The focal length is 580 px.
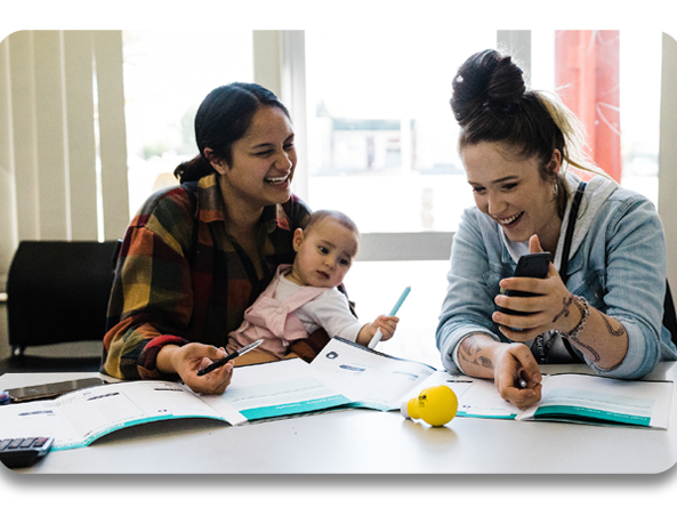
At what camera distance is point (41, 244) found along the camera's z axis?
6.61 ft

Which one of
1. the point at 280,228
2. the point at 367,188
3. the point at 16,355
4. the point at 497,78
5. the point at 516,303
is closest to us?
the point at 516,303

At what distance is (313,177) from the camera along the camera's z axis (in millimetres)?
2420

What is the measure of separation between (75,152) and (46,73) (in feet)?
1.05

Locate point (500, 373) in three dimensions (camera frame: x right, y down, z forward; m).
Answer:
(0.24, 0.18, 0.86)

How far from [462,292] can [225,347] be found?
0.54m

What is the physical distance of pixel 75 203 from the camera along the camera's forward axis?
7.62ft

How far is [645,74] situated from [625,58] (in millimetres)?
108

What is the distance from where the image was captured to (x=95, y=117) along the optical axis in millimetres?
2298

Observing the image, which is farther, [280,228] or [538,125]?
[280,228]

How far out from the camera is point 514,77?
1.06m

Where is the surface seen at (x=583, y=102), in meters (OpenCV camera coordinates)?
(0.96, -0.60, 2.29)

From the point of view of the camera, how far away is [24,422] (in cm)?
75

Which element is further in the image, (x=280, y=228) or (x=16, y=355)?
(x=16, y=355)

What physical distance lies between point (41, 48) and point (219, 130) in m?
1.36

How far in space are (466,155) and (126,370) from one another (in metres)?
0.73

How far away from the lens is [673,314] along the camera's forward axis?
4.49 ft

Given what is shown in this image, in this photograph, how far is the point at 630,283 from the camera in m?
0.98

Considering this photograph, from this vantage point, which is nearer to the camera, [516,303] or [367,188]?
[516,303]

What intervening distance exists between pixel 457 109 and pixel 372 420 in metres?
0.62

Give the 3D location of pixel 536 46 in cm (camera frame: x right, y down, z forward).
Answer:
(76, -80, 225)

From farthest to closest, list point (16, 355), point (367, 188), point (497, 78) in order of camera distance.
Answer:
point (367, 188) > point (16, 355) > point (497, 78)

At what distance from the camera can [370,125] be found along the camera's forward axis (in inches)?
94.0
